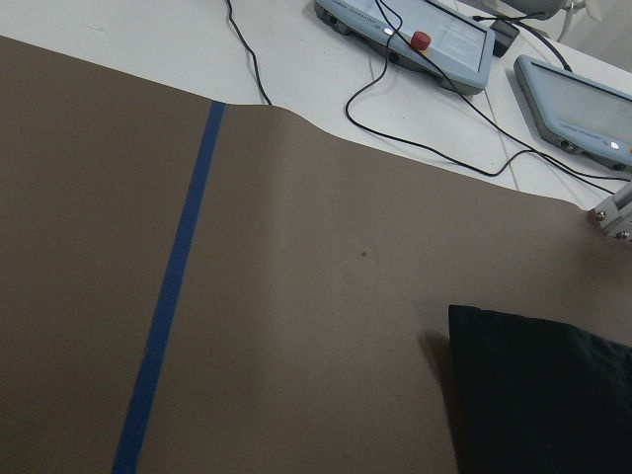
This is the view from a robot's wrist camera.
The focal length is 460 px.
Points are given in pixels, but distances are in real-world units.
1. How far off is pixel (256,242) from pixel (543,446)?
0.215 metres
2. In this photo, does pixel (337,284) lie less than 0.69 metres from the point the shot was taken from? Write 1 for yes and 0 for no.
1
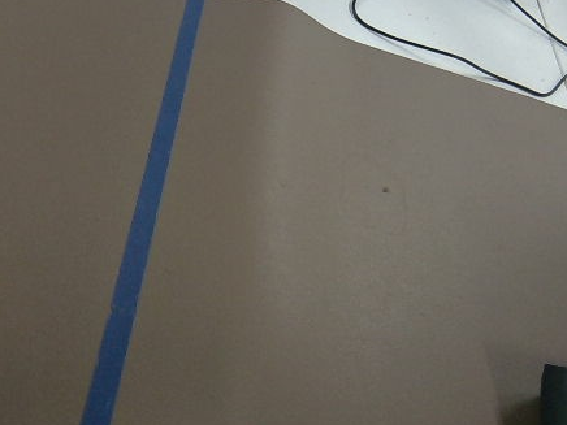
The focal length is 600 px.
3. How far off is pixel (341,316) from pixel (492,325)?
0.081 metres
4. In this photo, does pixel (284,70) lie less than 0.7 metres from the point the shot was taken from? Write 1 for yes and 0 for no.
1
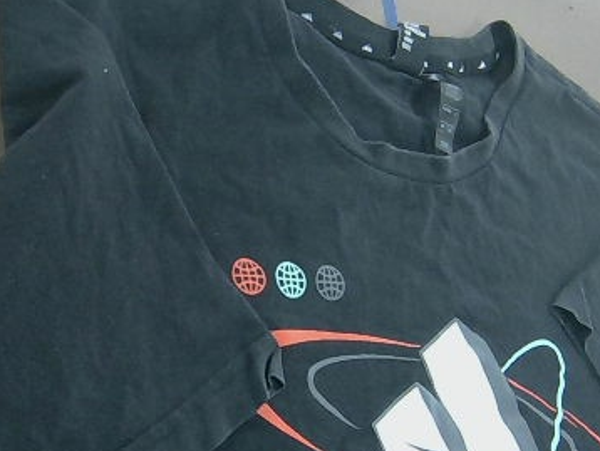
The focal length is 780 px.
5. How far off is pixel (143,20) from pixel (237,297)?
0.137 metres
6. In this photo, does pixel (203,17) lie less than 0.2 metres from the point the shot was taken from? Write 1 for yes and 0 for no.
0
